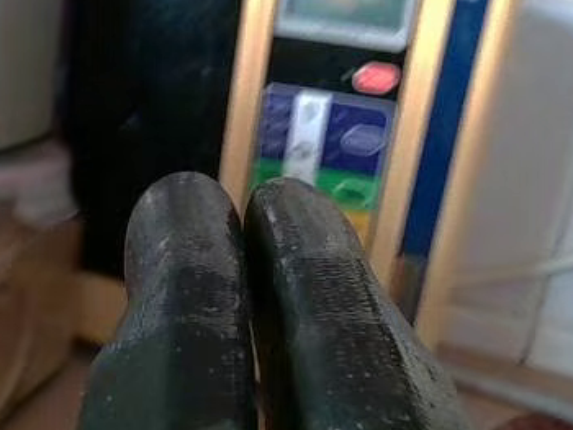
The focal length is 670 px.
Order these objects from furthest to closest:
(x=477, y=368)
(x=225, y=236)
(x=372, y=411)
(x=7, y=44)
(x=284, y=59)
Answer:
1. (x=477, y=368)
2. (x=284, y=59)
3. (x=7, y=44)
4. (x=225, y=236)
5. (x=372, y=411)

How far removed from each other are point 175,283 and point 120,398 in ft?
0.05

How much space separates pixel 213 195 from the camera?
9.4cm

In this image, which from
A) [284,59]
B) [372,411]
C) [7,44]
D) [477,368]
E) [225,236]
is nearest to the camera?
[372,411]

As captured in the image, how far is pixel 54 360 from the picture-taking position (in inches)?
15.05

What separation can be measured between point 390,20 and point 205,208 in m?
0.28

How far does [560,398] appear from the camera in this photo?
20.49 inches

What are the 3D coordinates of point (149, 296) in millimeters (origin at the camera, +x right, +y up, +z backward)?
(-14, -9, -68)

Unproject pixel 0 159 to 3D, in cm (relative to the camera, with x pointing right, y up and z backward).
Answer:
(-14.7, 2.8, -32.2)

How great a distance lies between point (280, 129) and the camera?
14.29 inches

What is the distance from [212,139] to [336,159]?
70 millimetres

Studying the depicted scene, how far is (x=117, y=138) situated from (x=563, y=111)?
13.10 inches

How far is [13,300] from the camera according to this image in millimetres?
321

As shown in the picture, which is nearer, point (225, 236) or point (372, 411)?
point (372, 411)

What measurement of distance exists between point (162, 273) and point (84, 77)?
332 mm

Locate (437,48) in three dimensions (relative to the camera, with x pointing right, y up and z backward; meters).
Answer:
(0.076, 0.086, -0.345)

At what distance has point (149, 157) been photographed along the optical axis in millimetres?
379

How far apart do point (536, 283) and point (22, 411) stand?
38.9 centimetres

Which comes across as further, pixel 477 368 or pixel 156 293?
pixel 477 368

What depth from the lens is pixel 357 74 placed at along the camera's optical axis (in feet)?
1.15

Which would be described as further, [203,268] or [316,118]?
[316,118]

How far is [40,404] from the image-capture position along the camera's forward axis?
372 millimetres

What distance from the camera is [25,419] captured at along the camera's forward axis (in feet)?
1.18
